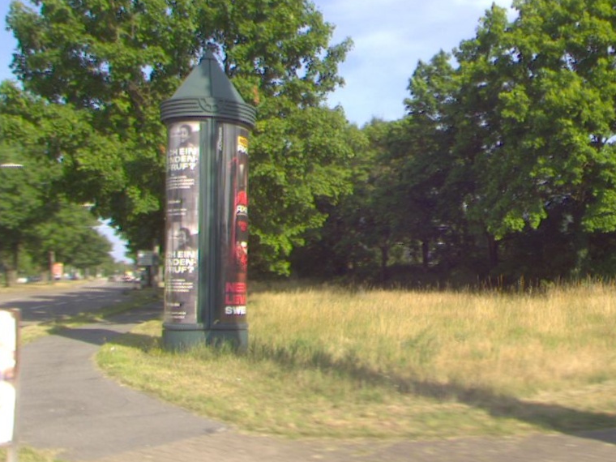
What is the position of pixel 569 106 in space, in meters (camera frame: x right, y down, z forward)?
(9.19, -4.21, 27.23)

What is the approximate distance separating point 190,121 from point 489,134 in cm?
2293

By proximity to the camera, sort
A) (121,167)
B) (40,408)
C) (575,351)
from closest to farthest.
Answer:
1. (40,408)
2. (575,351)
3. (121,167)

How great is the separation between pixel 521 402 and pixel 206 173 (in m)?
7.71

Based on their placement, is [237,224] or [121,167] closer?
[237,224]

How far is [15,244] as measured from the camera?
246 feet

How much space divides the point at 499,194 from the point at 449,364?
2343 cm

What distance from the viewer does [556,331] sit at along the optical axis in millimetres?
14526

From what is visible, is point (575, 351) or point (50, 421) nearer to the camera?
point (50, 421)

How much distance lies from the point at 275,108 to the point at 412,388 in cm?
1335

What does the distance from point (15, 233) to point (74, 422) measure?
61.3 metres

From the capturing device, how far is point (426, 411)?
7967mm

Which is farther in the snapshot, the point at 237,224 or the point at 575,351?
the point at 237,224

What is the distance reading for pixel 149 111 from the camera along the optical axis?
22805 millimetres

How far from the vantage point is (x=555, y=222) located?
36.5m

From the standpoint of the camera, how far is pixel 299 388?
32.7ft

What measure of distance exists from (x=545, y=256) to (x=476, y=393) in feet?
93.4

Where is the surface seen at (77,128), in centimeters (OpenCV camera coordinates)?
(-609, -262, 2248)

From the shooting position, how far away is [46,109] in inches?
866

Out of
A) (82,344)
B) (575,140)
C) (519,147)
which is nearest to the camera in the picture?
(82,344)

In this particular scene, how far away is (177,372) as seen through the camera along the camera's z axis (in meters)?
11.9

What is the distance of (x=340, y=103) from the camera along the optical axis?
23607 mm

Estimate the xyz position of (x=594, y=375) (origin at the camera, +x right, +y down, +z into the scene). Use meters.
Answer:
(3.58, 1.74, 9.53)
